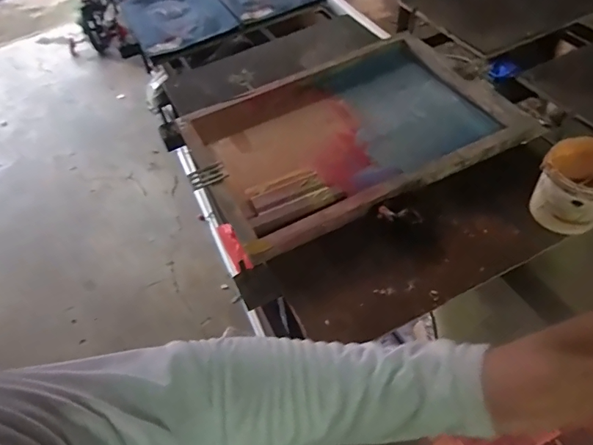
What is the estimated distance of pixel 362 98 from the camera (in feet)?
3.60

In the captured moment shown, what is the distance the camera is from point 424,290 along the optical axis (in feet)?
2.51

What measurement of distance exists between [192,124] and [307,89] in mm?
307

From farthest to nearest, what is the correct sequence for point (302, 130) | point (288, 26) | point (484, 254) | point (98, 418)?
1. point (288, 26)
2. point (302, 130)
3. point (484, 254)
4. point (98, 418)

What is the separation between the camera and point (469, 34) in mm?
1630

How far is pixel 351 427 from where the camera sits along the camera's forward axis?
34.5 centimetres

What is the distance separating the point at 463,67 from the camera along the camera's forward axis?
1.07 meters

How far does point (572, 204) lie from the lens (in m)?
0.77

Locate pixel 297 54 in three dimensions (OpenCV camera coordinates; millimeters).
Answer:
(1, -496, 1296)

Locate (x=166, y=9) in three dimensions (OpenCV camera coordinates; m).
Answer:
(-0.468, -0.765, 1.547)

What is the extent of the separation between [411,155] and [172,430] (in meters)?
0.76

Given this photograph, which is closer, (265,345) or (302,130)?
(265,345)

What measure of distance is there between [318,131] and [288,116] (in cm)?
10.1

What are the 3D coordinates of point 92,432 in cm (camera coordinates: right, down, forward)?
(-12.4, 12.8, 25.9)

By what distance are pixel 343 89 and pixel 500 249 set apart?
0.56 meters

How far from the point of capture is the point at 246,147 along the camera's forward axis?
40.40 inches

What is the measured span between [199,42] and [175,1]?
0.32 m

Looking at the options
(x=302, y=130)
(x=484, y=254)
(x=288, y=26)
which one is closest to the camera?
(x=484, y=254)

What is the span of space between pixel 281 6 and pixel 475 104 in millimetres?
695

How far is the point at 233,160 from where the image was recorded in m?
1.00

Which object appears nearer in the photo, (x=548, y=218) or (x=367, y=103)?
(x=548, y=218)

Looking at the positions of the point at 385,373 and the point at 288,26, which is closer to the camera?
the point at 385,373

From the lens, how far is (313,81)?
3.680 feet
